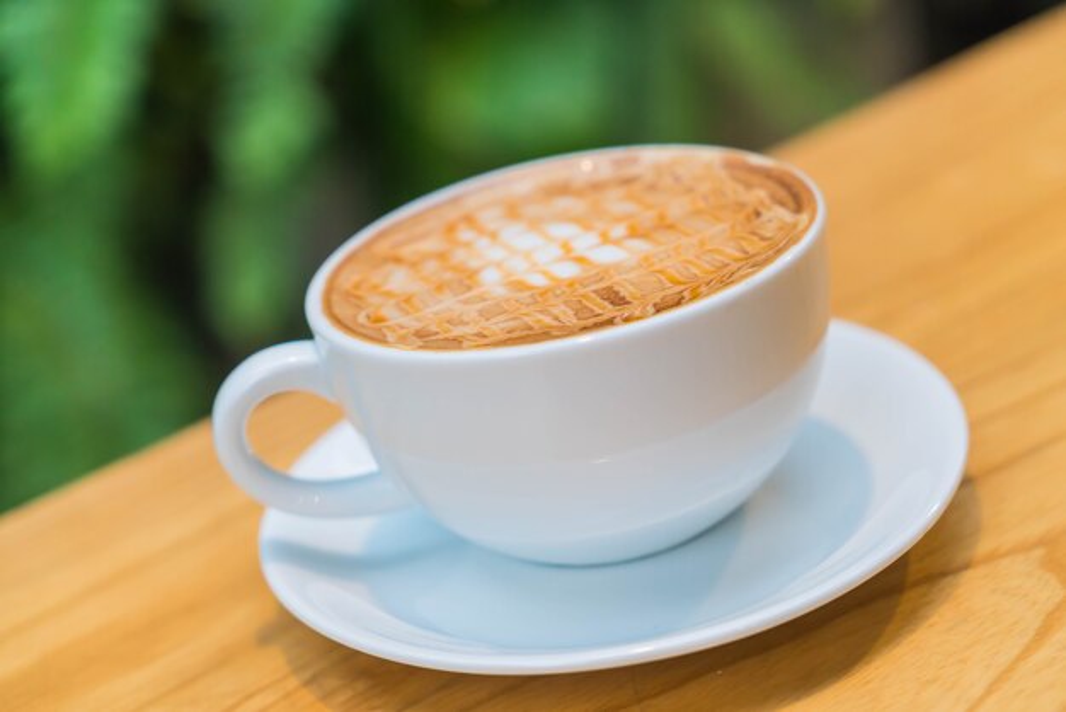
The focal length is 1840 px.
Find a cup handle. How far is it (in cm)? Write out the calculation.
Position in the image: (261, 474)
Opposite edges: (234, 370), (348, 515)
Size in pixels = √((348 - 234)² + (515 - 370)²) = 184 px
Actual size ≈ 4.0 cm
Depth = focal length · actual size / size in pixels = 1840 · 4.0 / 184 = 40.0 cm
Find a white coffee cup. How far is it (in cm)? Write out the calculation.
Position in the image: (555, 418)
Opposite edges: (218, 453), (811, 387)
Size in pixels = √((811 - 218)² + (453 - 387)²) = 597 px
Actual size ≈ 11.9 cm
Depth = focal length · actual size / size in pixels = 1840 · 11.9 / 597 = 36.7 cm
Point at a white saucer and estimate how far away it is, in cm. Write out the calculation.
Position in the image: (654, 598)
Opposite edges: (307, 624), (961, 465)
Size in pixels = √((961 - 307)² + (624 - 465)²) = 673 px
Actual size ≈ 14.4 cm
Depth = focal length · actual size / size in pixels = 1840 · 14.4 / 673 = 39.4 cm
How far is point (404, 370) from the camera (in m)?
0.363
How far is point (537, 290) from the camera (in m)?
0.380
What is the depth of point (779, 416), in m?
0.380
